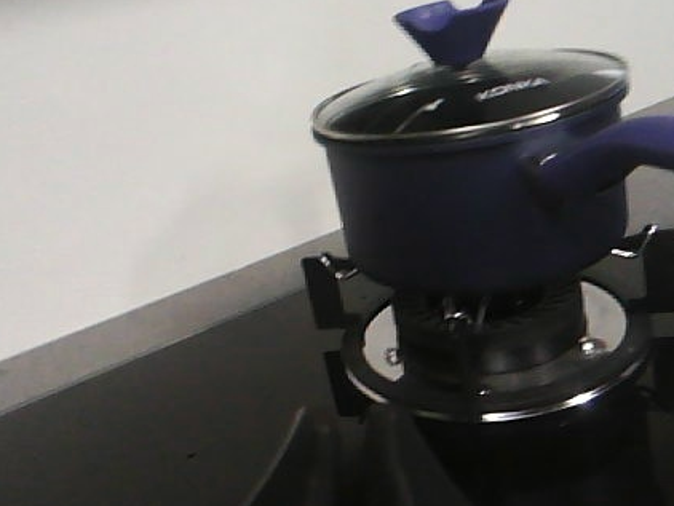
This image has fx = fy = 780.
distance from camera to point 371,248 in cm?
39
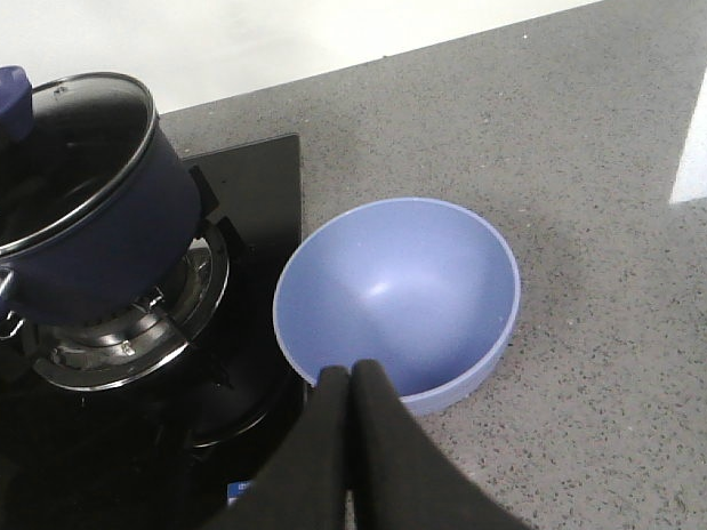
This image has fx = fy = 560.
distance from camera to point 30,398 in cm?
44
